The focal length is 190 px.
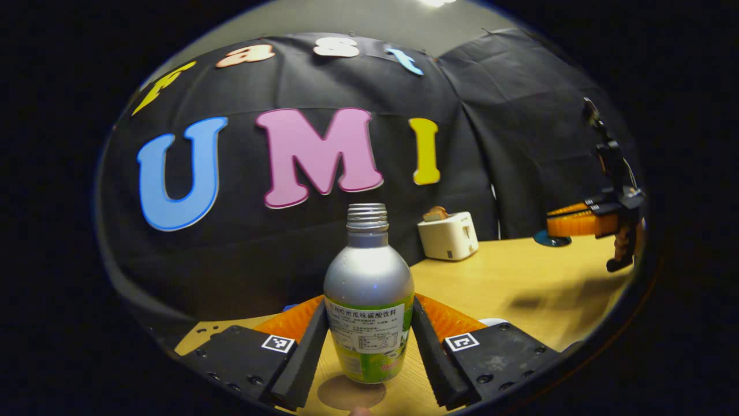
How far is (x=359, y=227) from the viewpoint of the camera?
102mm

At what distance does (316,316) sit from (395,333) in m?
0.051

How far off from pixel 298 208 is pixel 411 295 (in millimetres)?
405

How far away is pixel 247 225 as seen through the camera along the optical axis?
37.9 cm

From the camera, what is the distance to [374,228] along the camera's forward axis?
4.03 inches

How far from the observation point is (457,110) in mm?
768

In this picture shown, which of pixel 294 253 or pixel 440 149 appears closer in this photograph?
pixel 294 253

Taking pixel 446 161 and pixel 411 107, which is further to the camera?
pixel 446 161

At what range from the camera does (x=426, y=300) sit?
0.382 ft

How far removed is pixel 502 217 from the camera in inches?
30.61

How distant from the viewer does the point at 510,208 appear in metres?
0.731

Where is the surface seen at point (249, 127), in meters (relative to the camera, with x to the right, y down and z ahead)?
(-0.331, -0.254, 0.364)

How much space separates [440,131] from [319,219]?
645mm

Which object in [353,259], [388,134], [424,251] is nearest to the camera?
[353,259]

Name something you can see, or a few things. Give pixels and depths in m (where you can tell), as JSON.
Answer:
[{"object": "silver water bottle", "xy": [369, 271]}, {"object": "wooden table", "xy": [519, 277], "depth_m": 0.287}, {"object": "toaster", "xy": [449, 235], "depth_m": 0.563}]

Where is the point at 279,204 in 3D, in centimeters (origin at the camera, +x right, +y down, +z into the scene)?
(-23.0, -1.9, 41.7)

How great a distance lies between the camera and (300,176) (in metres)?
0.440

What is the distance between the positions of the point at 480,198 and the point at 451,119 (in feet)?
1.497
